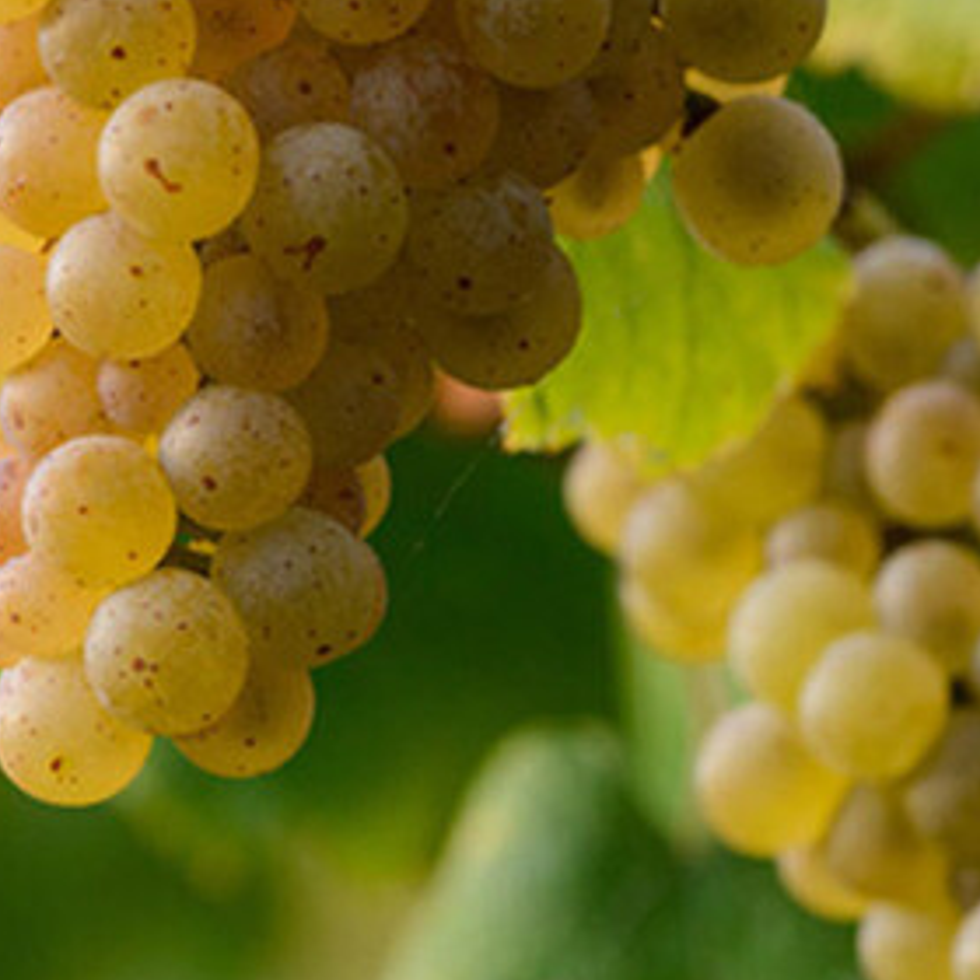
Input: depth from camera for the grape leaf near (677, 337)
[centimetres] Number only.
Output: 40.2
Input: From this vantage point, how far off is the ripe grape bunch near (281, 106)? [centimetres] Number only.
Output: 33.4
Input: I'd like to know the distance between the grape leaf near (677, 337) and the ripe grape bunch near (281, 106). [centimetres] Number only.
Output: 8.1
Input: what's the real distance pixel (845, 467) to pixel (897, 785)
[centimetres] Number only.
Output: 3.9
